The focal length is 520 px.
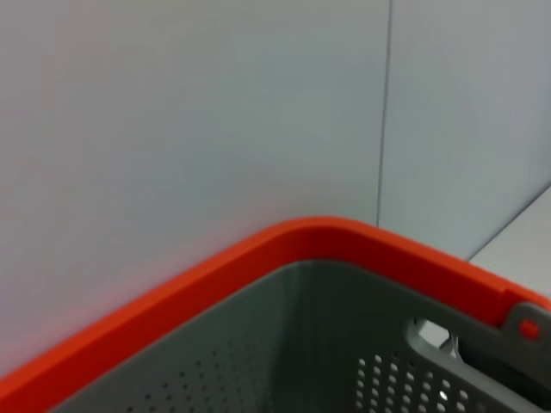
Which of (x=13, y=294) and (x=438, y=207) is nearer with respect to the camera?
(x=13, y=294)

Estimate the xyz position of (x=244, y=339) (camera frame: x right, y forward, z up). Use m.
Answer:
(-0.014, 0.293, -0.073)

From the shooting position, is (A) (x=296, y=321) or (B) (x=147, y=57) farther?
(A) (x=296, y=321)

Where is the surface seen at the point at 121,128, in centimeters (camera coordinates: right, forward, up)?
(-6.0, 21.5, 3.3)

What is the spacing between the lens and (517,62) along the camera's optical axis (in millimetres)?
455

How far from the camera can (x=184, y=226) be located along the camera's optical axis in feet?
0.844

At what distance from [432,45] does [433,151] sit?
8.7 cm

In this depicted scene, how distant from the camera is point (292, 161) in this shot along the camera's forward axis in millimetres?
293

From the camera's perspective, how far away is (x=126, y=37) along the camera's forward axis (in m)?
0.202

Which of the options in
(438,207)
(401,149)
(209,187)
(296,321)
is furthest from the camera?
(438,207)

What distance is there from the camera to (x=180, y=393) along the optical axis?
276 millimetres

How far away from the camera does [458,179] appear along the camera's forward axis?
461 mm

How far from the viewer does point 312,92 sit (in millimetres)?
283

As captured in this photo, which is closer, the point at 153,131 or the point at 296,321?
the point at 153,131

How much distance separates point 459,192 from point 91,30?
369 millimetres

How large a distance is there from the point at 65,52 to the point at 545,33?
43.9cm

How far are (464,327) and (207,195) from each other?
0.461 feet

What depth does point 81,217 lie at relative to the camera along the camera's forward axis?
0.219 m

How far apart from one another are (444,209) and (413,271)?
22.0 cm

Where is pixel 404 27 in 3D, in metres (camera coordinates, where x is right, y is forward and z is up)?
(0.081, 0.319, 0.110)

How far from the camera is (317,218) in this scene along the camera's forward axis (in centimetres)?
28.2

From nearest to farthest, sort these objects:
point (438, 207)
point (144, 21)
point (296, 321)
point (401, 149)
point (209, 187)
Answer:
point (144, 21), point (209, 187), point (296, 321), point (401, 149), point (438, 207)

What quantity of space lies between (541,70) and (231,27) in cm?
38.5
